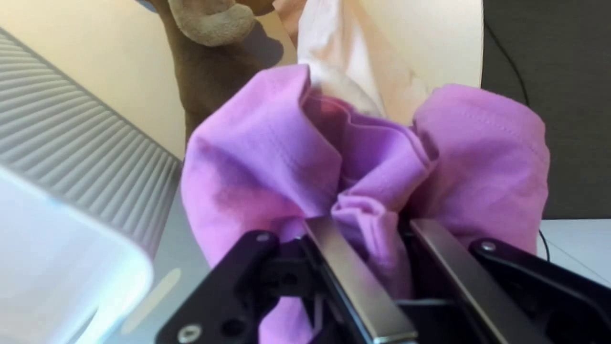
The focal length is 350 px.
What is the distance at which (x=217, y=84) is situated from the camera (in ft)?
0.98

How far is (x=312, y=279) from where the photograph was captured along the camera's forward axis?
0.12m

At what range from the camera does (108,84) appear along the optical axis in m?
0.30

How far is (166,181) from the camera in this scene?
27.3 cm

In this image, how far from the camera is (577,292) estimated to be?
98 millimetres

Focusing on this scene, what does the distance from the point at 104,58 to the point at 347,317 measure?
0.30 metres

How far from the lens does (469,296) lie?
8.9 centimetres

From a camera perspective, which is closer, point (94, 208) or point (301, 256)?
point (301, 256)

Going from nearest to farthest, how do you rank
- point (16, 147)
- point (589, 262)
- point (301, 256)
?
point (301, 256)
point (16, 147)
point (589, 262)

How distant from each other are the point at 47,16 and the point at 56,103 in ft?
0.28

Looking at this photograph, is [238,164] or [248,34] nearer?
[238,164]

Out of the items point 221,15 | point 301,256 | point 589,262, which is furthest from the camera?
point 589,262

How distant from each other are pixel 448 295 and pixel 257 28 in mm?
264

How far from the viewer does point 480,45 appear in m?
0.33

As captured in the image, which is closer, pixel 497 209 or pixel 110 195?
pixel 497 209

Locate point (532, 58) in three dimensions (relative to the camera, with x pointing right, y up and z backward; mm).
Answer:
(928, 477, -1448)

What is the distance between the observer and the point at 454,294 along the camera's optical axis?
9.7cm

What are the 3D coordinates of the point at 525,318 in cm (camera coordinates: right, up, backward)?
(4.8, -3.2, -7.7)

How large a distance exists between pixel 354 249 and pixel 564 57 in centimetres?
178.7

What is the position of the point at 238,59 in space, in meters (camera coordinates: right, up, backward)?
(-0.059, 0.098, -0.300)

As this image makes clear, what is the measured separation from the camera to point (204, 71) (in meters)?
0.29

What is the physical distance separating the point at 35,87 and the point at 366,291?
26.4cm

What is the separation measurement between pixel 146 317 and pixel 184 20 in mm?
320
